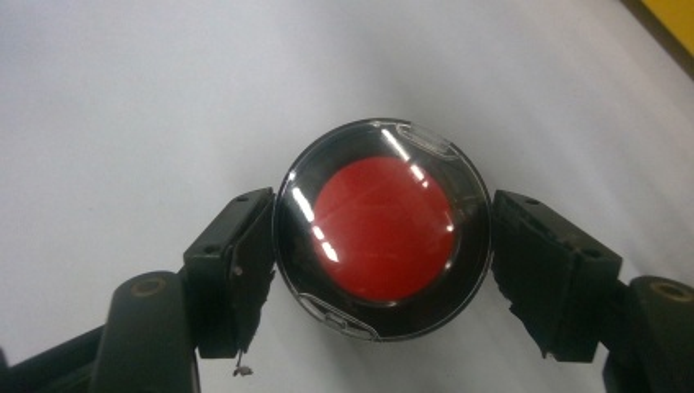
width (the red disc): 3.3 cm
